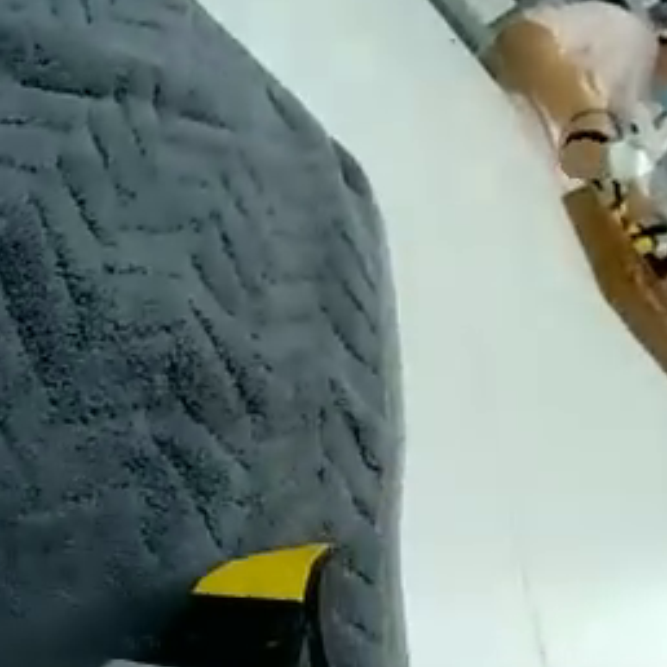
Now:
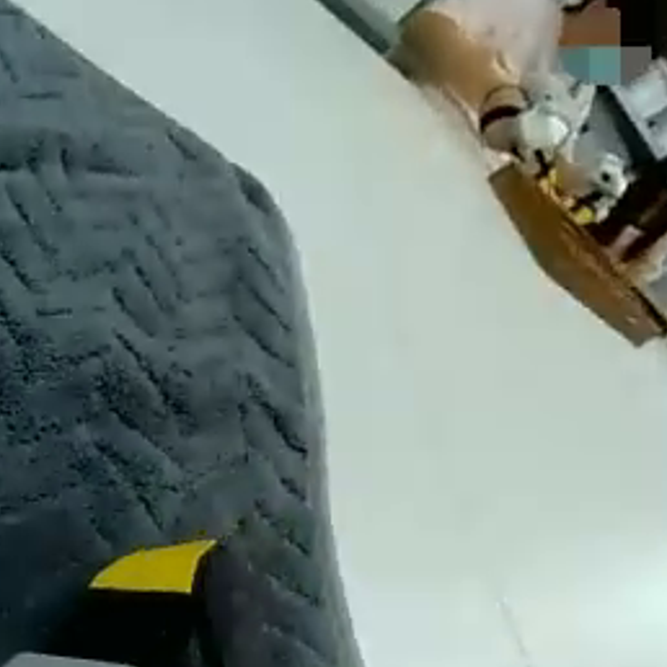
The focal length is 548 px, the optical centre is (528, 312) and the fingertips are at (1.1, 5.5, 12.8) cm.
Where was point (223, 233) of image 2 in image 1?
[317, 212]
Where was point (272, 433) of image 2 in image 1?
[350, 446]
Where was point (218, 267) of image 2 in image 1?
[309, 249]
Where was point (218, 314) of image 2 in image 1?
[304, 302]
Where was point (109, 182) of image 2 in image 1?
[201, 131]
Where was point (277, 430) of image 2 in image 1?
[356, 443]
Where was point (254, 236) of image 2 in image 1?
[348, 220]
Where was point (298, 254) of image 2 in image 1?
[388, 249]
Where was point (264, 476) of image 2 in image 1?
[337, 495]
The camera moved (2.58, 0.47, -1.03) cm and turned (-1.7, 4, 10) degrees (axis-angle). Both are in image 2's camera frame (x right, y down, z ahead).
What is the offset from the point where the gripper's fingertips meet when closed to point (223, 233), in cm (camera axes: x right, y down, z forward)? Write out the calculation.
Match in image 1: (317, 212)
Lens distortion: too large to triangulate
Depth ≈ 19.7 cm
Right of the camera ≈ -12.4 cm
Down from the camera ≈ -3.2 cm
Offset = (right, down, depth) - fingertips = (-12.4, -3.2, 19.7) - (1.1, 5.5, 12.8) = (-13.5, -8.7, 6.9) cm
Is that point where the fingertips would close? no
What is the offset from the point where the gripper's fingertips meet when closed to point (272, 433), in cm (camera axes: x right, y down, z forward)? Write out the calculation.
Match in image 1: (350, 446)
Lens distortion: too large to triangulate
Depth ≈ 15.5 cm
Right of the camera ≈ -8.0 cm
Down from the camera ≈ 3.8 cm
Offset = (right, down, depth) - fingertips = (-8.0, 3.8, 15.5) - (1.1, 5.5, 12.8) = (-9.1, -1.7, 2.7) cm
Is that point where the fingertips would close? no
